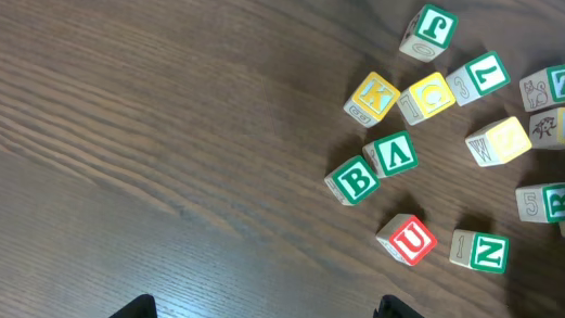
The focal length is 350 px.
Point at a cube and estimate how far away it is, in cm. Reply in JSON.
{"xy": [407, 239], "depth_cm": 28.0}
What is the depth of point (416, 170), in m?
0.312
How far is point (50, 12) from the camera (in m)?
0.309
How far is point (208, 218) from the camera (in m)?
0.307
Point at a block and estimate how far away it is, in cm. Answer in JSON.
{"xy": [498, 142], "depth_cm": 28.6}
